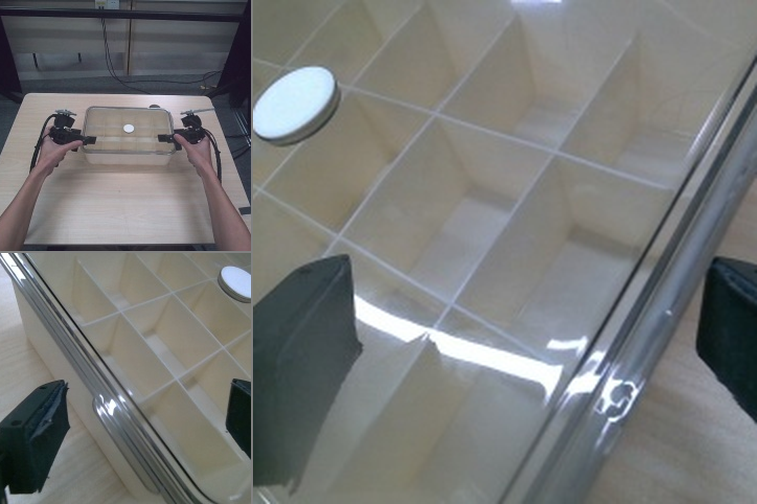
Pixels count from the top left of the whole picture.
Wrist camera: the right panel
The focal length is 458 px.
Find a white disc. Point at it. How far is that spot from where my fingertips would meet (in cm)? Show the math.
Where the fingertips would meet: at (521, 278), depth ~ 11.2 cm
White disc: at (293, 101), depth ~ 16.4 cm
Ahead = object depth - fingertip depth = 16.4 - 11.2 = 5.2 cm
Right of the fingertips ~ -7.8 cm
Down from the fingertips ~ -6.1 cm
Distance = sqrt(ahead**2 + right**2 + down**2) = sqrt(5.2**2 + (-7.8)**2 + (-6.1)**2) = 11.2 cm
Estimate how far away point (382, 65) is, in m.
0.222
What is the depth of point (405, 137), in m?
0.220
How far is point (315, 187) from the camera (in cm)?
22.0
